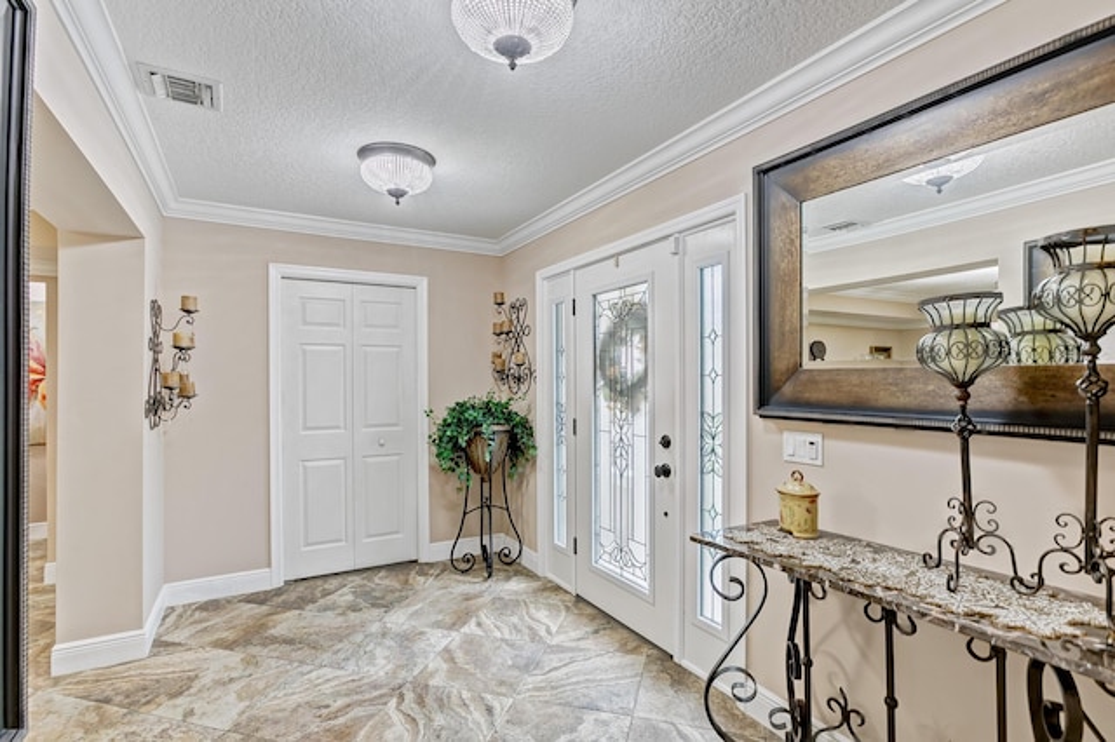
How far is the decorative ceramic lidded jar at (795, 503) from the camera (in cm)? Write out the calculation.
Edge pixels: (798, 469), (798, 538)
Actual size ≈ 23.1 cm
Apparent size = 538 - 469 = 69 px
Focal length ≈ 570 px
Depth = focal length · actual size / apparent size = 570 · 23.1 / 69 = 190.8 cm
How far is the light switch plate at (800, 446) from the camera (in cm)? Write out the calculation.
Edge pixels: (781, 448), (823, 448)
Actual size ≈ 15.3 cm
Apparent size = 823 - 781 = 42 px
Depth = focal length · actual size / apparent size = 570 · 15.3 / 42 = 207.6 cm
